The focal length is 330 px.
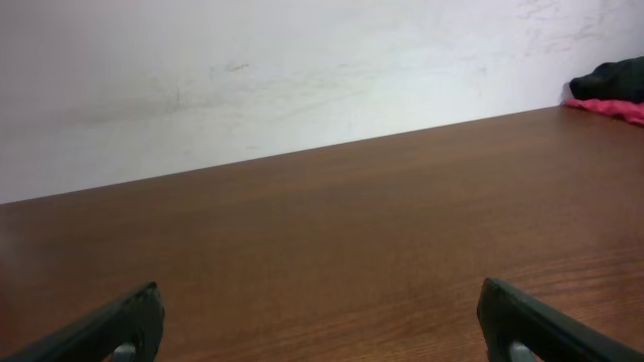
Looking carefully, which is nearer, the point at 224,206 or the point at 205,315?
the point at 205,315

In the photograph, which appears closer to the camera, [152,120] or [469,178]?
[469,178]

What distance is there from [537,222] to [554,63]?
438 mm

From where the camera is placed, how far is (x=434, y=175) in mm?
496

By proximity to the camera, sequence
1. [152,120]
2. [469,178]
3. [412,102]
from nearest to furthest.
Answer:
[469,178], [152,120], [412,102]

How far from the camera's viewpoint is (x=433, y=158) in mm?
545

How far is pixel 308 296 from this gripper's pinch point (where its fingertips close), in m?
0.24

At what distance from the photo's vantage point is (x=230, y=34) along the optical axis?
0.52 meters

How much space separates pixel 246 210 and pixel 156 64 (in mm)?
284

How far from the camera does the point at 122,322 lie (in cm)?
7.6

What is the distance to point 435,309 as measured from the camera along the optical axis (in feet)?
0.96

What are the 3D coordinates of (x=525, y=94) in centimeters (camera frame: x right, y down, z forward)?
(41.3, -17.9, 65.9)

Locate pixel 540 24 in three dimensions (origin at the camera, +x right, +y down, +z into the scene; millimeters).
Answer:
(402, -290, 596)

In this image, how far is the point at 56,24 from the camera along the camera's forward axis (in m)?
0.48

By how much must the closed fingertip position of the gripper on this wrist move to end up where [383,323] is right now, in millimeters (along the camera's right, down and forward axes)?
(54, 90, 191)

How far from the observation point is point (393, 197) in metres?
0.46

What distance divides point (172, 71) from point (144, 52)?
4.8 cm

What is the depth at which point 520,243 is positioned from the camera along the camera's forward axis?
34.9 centimetres

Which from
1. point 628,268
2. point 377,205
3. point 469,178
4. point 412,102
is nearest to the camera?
point 628,268

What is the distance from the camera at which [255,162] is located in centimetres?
61.4

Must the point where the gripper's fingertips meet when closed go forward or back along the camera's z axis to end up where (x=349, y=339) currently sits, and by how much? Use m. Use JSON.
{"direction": "forward", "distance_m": 0.181}

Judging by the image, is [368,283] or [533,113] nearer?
[368,283]

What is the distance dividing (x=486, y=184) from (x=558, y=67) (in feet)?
1.25

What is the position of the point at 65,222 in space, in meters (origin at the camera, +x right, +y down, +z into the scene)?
(-0.401, 0.063, 0.504)

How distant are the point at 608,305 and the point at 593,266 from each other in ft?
0.15

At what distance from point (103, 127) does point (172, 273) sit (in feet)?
1.11

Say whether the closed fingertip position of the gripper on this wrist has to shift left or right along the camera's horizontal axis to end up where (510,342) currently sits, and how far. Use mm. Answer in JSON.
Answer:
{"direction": "right", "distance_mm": 48}
